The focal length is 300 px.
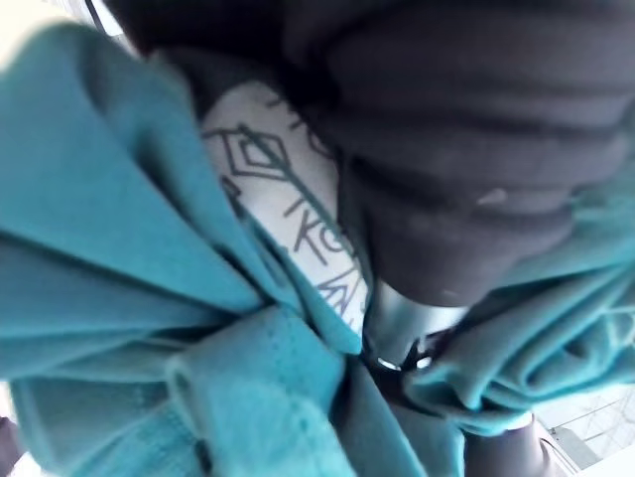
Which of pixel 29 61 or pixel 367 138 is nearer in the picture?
pixel 29 61

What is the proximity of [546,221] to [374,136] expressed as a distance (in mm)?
46

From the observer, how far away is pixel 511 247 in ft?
0.247

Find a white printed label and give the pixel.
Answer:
(298, 220)

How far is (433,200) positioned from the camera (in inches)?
2.85

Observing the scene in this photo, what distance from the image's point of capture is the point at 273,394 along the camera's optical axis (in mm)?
64

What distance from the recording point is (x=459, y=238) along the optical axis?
2.99 inches

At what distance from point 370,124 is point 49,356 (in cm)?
7.6

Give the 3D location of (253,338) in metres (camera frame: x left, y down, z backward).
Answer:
(0.015, 0.019, -0.063)

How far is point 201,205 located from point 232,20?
44 mm

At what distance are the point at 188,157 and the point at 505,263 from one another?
81mm

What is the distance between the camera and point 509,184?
0.065 meters

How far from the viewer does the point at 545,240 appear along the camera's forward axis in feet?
0.240

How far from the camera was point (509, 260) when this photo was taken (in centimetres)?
7.9

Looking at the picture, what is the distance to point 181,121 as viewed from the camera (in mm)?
61

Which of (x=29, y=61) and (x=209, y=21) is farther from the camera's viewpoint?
(x=209, y=21)

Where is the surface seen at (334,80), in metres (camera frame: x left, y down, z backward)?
(-0.002, -0.039, -0.072)
